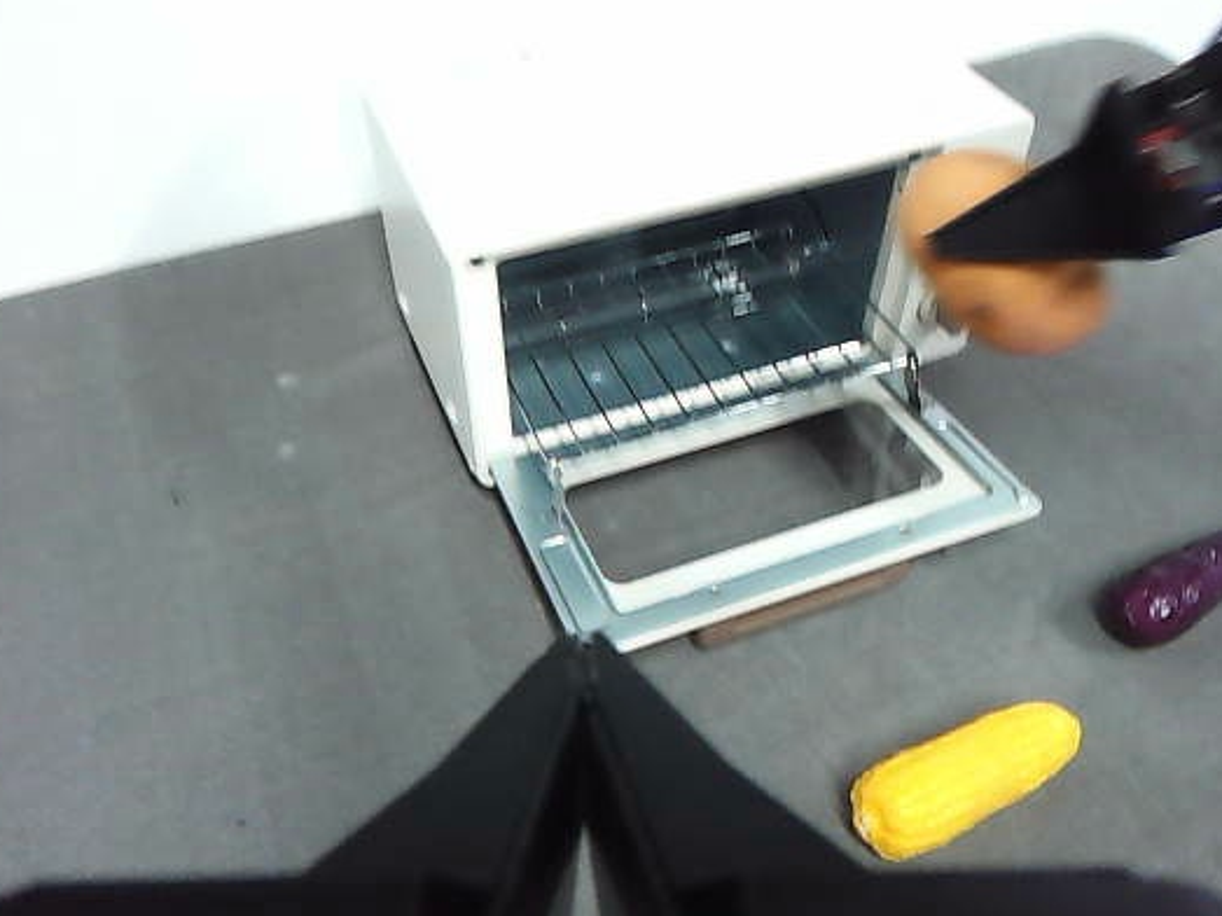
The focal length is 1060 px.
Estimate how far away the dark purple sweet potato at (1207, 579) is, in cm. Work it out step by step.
Physical size ≈ 3.5 cm
Opposite edges: (1188, 544), (1219, 602)
Size in the image = √((1219 - 1188)² + (602 - 544)²) = 66 px
Depth = focal length · physical size / size in the image = 1060 · 3.5 / 66 = 56.2 cm
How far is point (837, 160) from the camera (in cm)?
58.6
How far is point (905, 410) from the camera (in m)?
0.687
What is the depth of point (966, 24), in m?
1.068
